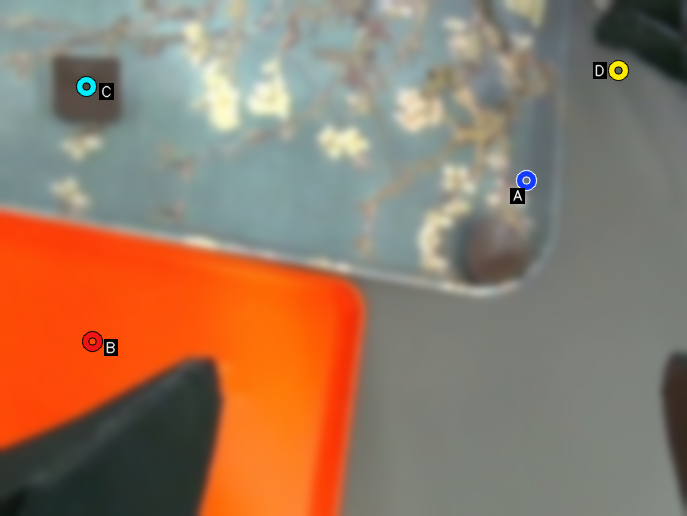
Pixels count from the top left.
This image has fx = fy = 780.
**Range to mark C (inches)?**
13.5

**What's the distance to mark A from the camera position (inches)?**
15.7

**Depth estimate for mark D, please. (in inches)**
17.0

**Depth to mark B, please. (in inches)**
13.2

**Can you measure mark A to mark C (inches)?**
8.4

